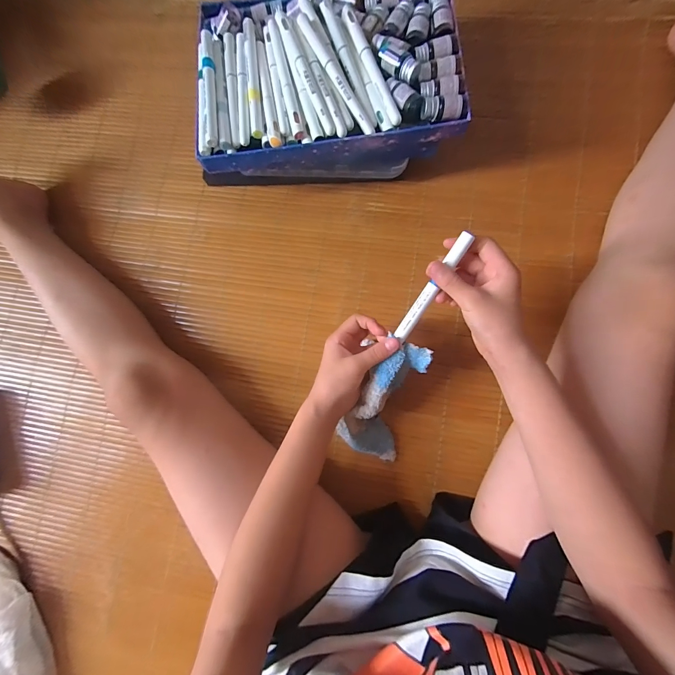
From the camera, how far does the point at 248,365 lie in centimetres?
40.0

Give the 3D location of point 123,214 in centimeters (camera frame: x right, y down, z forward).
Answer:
(-29.5, -17.0, 44.6)

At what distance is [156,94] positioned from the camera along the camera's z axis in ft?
1.557

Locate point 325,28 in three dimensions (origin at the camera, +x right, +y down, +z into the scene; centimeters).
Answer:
(-1.2, -31.0, 32.4)

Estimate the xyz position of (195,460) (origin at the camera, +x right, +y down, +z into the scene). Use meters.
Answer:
(-0.139, 0.120, 0.316)

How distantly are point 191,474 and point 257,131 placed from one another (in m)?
0.347

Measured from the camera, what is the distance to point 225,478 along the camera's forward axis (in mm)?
321

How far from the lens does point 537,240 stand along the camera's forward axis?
0.383 meters

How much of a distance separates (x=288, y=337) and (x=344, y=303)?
0.081 metres

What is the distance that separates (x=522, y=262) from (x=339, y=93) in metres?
0.273

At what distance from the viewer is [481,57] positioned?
414mm

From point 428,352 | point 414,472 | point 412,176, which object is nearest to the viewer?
point 428,352

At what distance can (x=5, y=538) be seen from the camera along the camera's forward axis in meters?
0.422

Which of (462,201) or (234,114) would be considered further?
(462,201)

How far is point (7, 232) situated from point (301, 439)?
439mm

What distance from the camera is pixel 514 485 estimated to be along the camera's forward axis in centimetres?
29.5

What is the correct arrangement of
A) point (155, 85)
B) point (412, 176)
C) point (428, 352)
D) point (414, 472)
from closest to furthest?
point (428, 352)
point (414, 472)
point (412, 176)
point (155, 85)

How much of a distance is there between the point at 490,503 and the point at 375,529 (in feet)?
0.438

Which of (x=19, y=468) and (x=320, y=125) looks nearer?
(x=320, y=125)

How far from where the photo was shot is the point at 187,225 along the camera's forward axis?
17.16 inches

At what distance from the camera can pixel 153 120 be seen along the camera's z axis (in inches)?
18.43

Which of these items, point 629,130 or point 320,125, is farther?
point 629,130

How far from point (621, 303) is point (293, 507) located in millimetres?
342
